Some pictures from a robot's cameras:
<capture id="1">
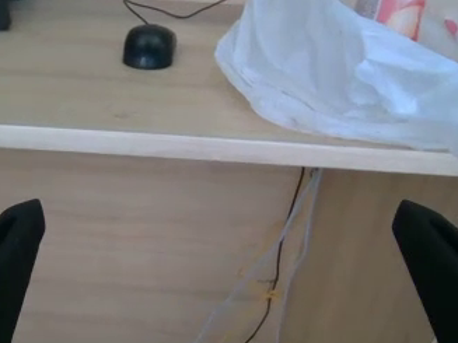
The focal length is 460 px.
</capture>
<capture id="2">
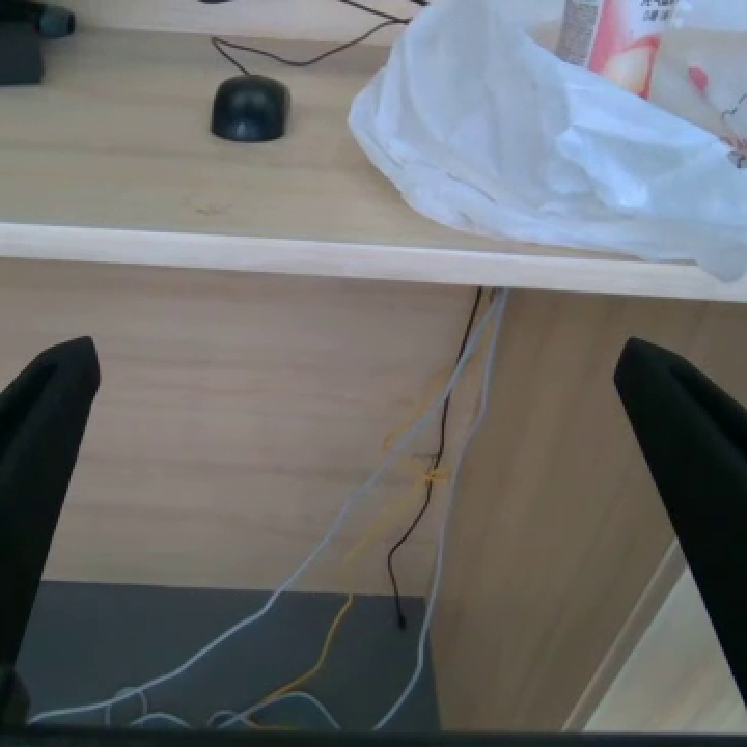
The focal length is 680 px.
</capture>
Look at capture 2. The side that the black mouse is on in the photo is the left.
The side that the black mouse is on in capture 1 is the left.
